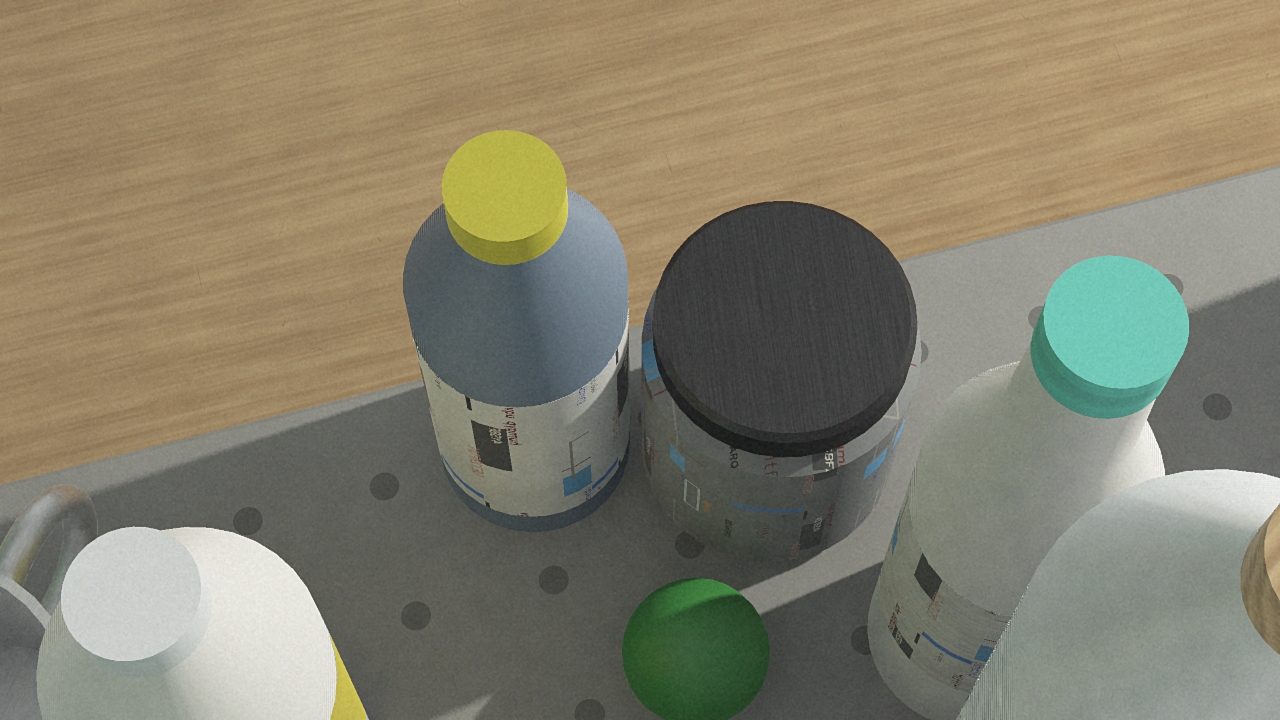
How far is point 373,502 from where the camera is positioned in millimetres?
696

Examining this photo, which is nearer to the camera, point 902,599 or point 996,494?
point 996,494

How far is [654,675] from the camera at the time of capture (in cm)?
63.9

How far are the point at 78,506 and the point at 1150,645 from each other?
0.341 meters

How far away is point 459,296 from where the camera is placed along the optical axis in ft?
1.860

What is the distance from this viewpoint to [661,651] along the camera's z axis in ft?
2.091

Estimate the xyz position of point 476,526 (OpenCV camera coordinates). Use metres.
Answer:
(-0.050, 0.051, 0.693)

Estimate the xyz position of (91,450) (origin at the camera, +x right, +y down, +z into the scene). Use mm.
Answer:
(-371, 61, 1531)

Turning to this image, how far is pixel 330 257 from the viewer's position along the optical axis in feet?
5.208

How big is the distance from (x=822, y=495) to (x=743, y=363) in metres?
0.052

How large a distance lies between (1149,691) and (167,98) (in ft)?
4.365

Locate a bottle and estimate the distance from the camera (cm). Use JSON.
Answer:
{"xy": [522, 336], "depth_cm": 57.1}

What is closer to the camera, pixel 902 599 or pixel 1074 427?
pixel 1074 427

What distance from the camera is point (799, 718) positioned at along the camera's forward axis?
670 mm

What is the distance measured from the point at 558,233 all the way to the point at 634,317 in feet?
3.346

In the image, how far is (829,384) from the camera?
0.602 m

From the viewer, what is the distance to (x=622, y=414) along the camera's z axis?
2.142 ft
